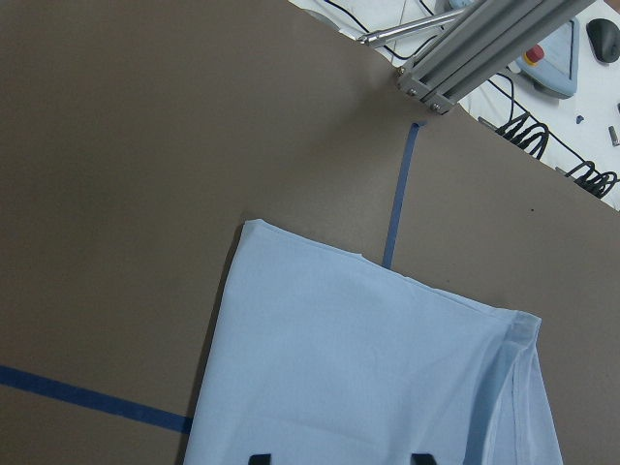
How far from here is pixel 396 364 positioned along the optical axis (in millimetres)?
395

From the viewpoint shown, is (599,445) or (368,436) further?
(599,445)

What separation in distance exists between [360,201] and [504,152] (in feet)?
0.761

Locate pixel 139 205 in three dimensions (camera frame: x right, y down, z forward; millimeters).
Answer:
(-127, -22, 335)

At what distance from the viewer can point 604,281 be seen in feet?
1.853

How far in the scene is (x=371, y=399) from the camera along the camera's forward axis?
1.228 feet

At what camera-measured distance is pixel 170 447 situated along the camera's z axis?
0.982ft

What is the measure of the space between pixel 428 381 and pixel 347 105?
0.276 metres

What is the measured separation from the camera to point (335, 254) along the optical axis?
39.9 centimetres

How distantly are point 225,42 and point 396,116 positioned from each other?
0.624ft

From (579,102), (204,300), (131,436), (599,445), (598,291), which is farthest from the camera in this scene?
(579,102)

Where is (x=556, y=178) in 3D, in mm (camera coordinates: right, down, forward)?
(317, -73, 581)

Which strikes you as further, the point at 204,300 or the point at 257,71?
the point at 257,71

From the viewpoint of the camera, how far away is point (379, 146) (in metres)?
0.458

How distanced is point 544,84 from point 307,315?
67.6cm

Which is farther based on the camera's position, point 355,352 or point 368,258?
point 368,258

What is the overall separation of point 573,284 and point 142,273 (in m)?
0.483

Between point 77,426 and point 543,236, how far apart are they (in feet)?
1.669

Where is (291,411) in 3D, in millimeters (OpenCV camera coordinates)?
(-15, 134, 342)

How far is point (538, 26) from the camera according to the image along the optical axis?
384mm

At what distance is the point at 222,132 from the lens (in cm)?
38.3

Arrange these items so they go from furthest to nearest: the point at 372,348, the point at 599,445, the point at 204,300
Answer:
1. the point at 599,445
2. the point at 372,348
3. the point at 204,300

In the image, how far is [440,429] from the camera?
39.6 centimetres
